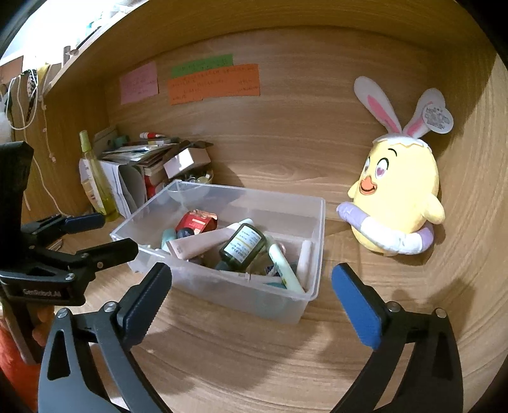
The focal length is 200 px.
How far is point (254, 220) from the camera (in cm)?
32.1
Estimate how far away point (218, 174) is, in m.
0.431
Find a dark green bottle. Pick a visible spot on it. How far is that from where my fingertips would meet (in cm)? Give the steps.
Where the fingertips would meet: pixel (251, 265), depth ≈ 12.9 cm
Dark green bottle: pixel (247, 241), depth ≈ 24.2 cm
Forward = object depth - fingertip depth = 24.2 - 12.9 = 11.3 cm
Right of the fingertips ≈ -0.4 cm
Down from the fingertips ≈ 0.1 cm
Distance = √(forward² + right² + down²) = √(11.3² + (-0.4)² + 0.1²) = 11.3 cm
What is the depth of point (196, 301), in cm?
22.0
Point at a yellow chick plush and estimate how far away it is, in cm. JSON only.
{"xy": [394, 205], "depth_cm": 19.3}
